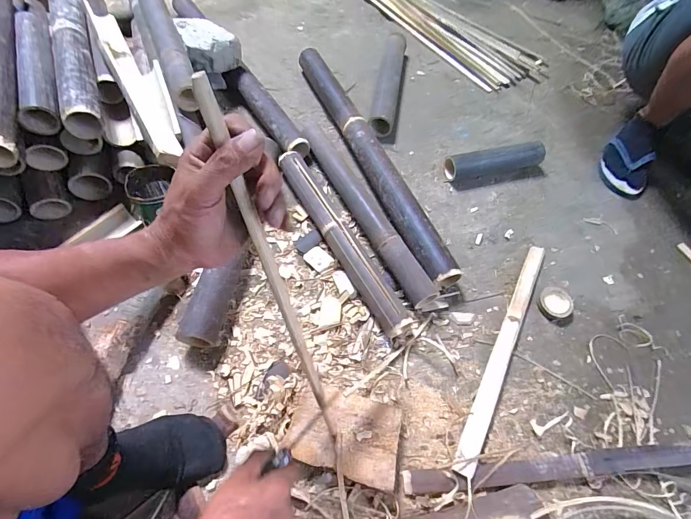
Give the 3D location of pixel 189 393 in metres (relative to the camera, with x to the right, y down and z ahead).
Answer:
(-0.258, 0.221, 0.583)

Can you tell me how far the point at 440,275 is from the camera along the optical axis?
0.653m

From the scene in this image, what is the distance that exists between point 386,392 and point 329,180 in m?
0.493

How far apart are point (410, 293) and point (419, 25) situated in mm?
956

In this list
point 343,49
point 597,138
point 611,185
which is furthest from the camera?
point 343,49

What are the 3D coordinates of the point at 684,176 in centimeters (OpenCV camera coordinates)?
(79.3, -19.4, 82.5)

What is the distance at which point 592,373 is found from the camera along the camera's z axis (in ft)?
2.074

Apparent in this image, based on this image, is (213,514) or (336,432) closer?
(213,514)

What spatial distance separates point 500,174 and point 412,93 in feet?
1.263

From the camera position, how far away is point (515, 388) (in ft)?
2.018

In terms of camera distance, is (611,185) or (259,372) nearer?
(259,372)

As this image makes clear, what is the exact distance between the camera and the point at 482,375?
0.619 meters

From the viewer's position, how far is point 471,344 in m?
0.649

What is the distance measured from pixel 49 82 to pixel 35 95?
0.046 metres

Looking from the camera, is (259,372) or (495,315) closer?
(259,372)

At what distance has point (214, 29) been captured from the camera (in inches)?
35.06

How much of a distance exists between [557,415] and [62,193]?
3.402 ft

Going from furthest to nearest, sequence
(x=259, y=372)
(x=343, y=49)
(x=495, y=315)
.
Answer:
(x=343, y=49) → (x=495, y=315) → (x=259, y=372)

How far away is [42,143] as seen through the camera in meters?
0.658

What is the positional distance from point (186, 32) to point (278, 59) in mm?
295

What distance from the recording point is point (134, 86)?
2.526ft

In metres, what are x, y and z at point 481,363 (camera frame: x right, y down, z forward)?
(0.243, 0.185, 0.630)

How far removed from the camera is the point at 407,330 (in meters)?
0.652
